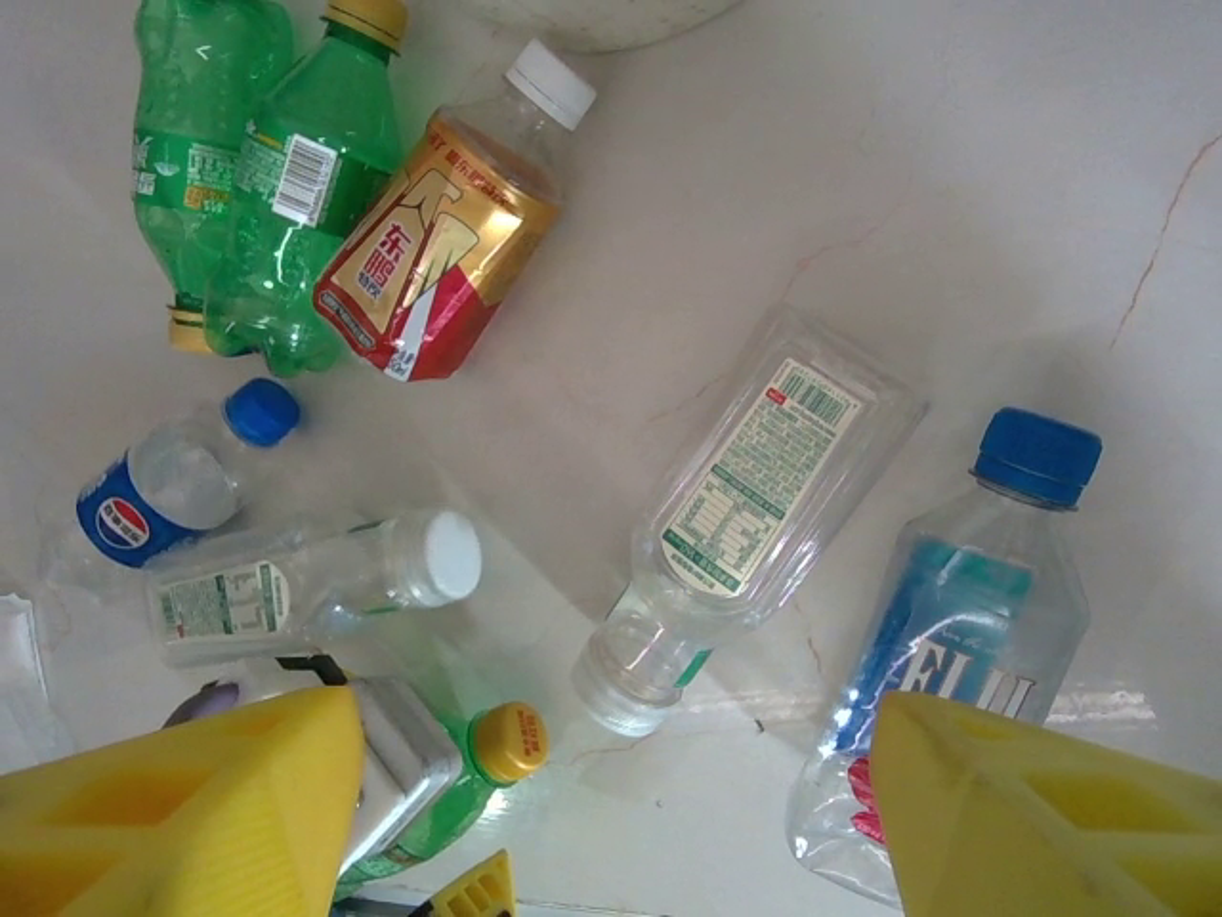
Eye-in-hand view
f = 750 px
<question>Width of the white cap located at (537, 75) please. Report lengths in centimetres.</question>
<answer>1.6 cm</answer>
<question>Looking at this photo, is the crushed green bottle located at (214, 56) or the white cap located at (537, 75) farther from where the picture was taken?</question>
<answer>the crushed green bottle</answer>
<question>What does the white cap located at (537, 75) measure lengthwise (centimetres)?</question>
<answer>3.0 cm</answer>
